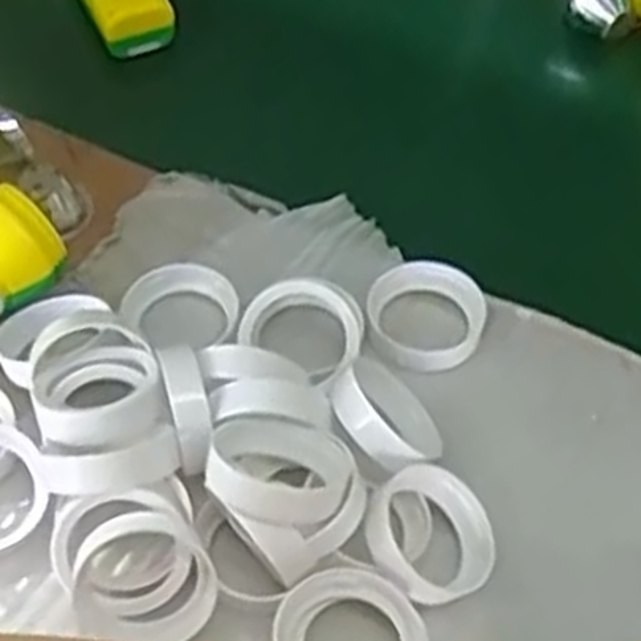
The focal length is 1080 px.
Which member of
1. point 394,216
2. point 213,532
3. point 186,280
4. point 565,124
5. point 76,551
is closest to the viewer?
point 76,551

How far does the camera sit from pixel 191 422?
1.392ft

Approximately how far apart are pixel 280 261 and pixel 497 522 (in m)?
0.17

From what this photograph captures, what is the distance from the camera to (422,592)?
1.333 feet

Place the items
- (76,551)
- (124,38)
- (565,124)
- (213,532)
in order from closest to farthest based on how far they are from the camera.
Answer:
(76,551)
(213,532)
(124,38)
(565,124)

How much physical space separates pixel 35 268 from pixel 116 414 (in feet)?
0.35

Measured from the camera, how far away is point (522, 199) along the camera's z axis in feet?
2.40

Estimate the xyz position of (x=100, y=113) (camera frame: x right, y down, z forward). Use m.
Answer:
(-0.158, -0.147, 0.785)

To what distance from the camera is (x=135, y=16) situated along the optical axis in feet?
2.04

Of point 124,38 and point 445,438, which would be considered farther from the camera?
point 124,38

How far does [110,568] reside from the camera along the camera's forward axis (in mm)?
423

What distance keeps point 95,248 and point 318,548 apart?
0.21m

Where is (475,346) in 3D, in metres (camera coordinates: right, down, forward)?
(0.070, 0.012, 0.496)

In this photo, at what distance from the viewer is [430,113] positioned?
2.577ft

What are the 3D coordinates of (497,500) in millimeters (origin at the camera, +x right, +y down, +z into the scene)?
(72, 74, 443)

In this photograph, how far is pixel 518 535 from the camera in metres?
0.43

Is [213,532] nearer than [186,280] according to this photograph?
Yes

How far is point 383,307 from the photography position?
20.19 inches

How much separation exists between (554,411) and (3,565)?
24.1 cm

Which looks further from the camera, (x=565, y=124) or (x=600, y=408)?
(x=565, y=124)

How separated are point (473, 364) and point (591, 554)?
0.10m

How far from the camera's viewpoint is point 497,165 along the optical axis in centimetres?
74.8

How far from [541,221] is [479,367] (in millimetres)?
253
